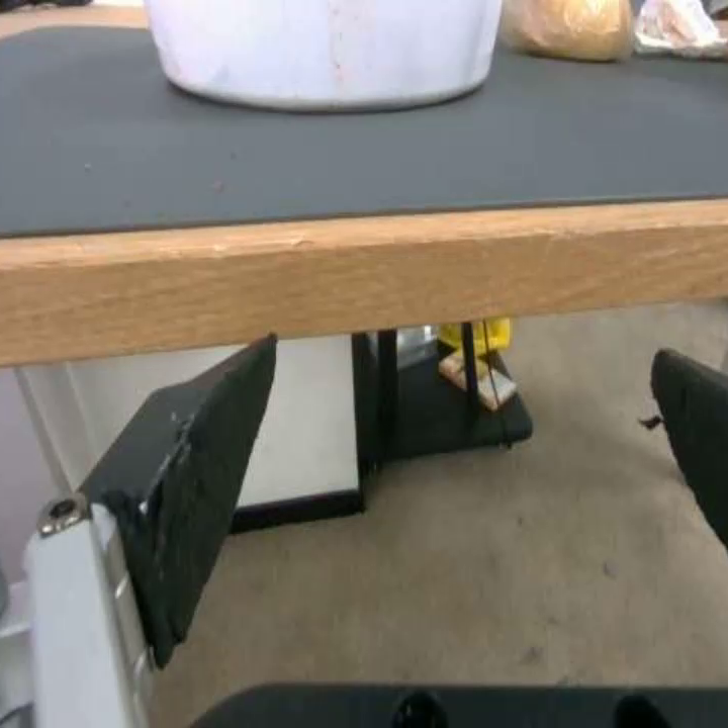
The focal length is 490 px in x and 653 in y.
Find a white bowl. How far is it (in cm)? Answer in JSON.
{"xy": [281, 54], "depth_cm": 20.7}
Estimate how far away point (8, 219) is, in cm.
13.3
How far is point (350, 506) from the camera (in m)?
1.07
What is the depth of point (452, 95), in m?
0.25
